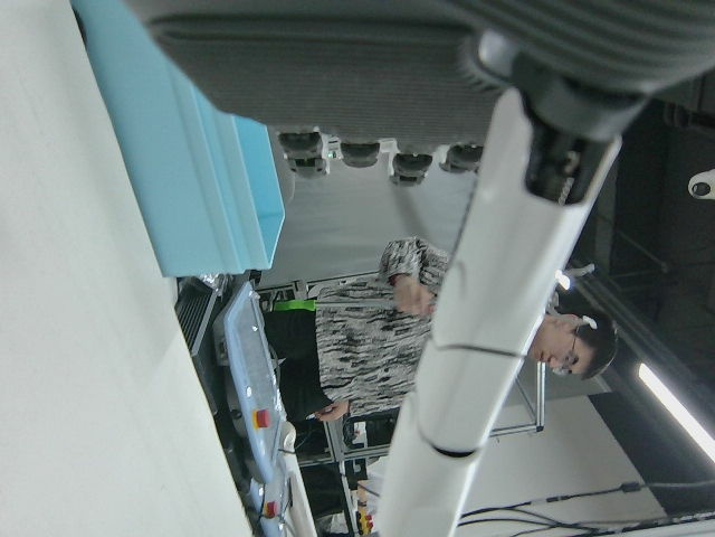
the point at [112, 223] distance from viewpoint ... 486 millimeters.
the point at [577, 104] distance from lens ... 77 millimeters.
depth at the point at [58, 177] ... 408 millimeters.
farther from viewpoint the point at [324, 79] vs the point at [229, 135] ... The point at [229, 135].
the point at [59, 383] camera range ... 370 millimeters.
